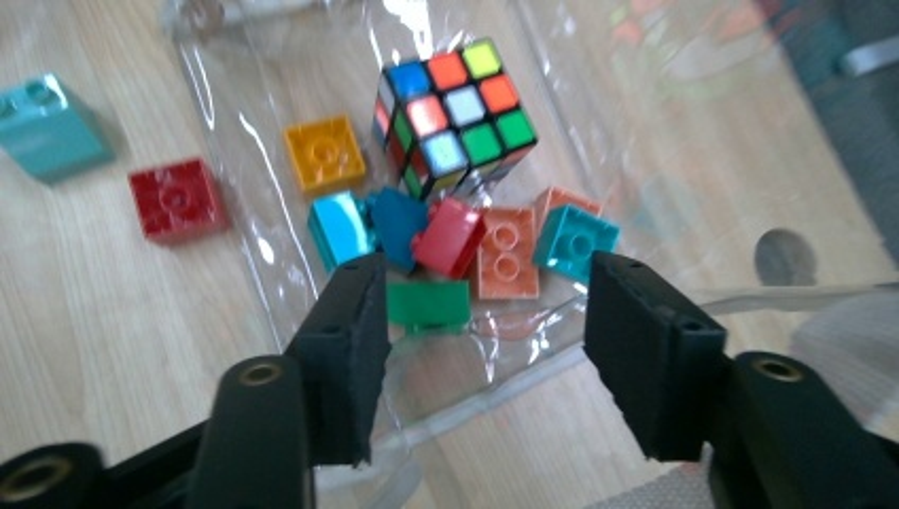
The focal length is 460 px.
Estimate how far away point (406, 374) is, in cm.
23.5
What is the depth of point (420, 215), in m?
0.22
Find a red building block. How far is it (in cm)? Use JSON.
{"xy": [179, 204], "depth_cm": 20.9}
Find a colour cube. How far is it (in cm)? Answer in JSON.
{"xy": [454, 130], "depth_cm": 20.2}
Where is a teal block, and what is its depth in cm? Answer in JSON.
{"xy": [54, 143], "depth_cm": 20.1}
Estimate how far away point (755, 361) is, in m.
0.07
